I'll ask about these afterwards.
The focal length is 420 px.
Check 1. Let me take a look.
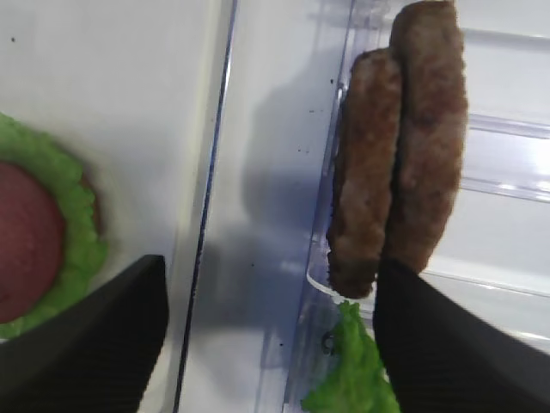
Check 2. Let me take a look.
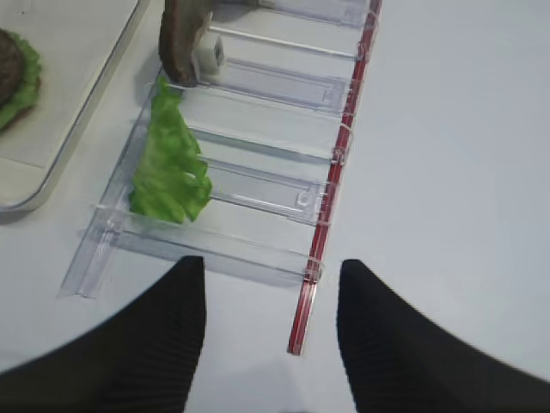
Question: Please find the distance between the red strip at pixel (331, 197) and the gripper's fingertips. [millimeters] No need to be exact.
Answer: 241

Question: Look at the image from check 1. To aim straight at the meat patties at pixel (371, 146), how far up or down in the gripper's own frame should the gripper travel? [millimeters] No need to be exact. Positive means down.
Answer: -38

